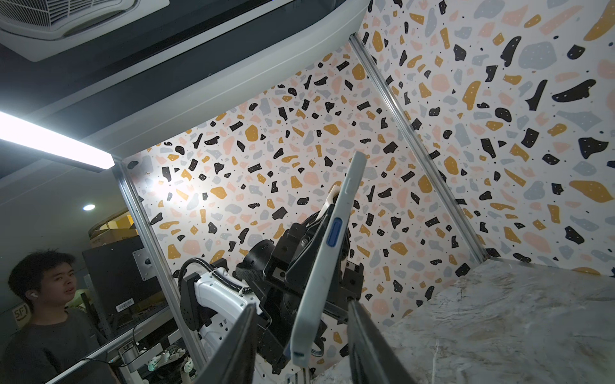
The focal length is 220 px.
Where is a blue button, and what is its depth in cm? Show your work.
Position in the image: (336, 228)
Opposite edges: (330, 246), (339, 218)
Apparent size = √((339 - 330)² + (246 - 218)²) = 29 px
Actual size ≈ 1.8 cm
Depth = focal length · actual size / apparent size = 220 · 1.8 / 29 = 13.7 cm
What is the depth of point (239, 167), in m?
0.841
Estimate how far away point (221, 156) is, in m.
0.844
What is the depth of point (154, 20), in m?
1.583
